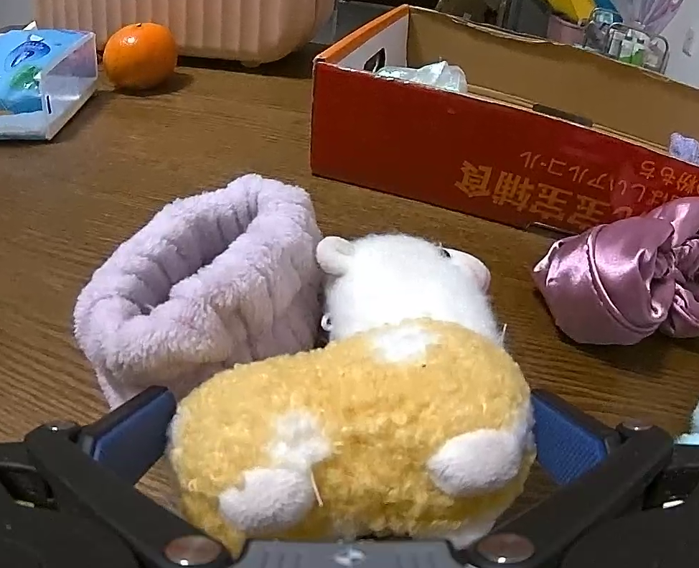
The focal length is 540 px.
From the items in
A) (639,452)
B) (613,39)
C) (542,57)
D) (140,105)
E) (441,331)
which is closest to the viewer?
(639,452)

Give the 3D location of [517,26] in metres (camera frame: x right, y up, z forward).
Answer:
(0.948, 1.443, 2.681)

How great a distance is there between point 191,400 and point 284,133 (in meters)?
0.267

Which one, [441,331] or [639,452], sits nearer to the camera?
[639,452]

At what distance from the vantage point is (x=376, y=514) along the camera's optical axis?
0.114m

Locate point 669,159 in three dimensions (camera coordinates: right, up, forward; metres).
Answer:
(0.165, 0.063, 0.235)

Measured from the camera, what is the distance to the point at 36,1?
42.7 centimetres

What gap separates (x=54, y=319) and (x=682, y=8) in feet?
6.814

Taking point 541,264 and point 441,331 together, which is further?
point 541,264

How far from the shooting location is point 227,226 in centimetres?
18.6

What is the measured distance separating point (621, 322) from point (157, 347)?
172mm

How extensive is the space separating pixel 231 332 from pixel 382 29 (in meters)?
0.298

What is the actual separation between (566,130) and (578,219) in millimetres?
54

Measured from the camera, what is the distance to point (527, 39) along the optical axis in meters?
0.422

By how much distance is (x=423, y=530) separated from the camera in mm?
116

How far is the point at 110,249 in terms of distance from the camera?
9.63 inches

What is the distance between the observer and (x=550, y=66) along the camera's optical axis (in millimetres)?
431

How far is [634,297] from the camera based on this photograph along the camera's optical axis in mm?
191

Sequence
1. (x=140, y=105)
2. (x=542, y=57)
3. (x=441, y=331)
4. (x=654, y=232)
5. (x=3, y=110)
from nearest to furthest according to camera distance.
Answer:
(x=441, y=331) < (x=654, y=232) < (x=3, y=110) < (x=140, y=105) < (x=542, y=57)

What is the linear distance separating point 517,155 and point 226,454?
0.219 metres

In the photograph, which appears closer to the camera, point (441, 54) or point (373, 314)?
point (373, 314)

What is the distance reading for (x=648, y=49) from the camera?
1.550 m

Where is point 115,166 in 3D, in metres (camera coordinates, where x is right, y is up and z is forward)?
(-0.146, 0.072, 0.307)
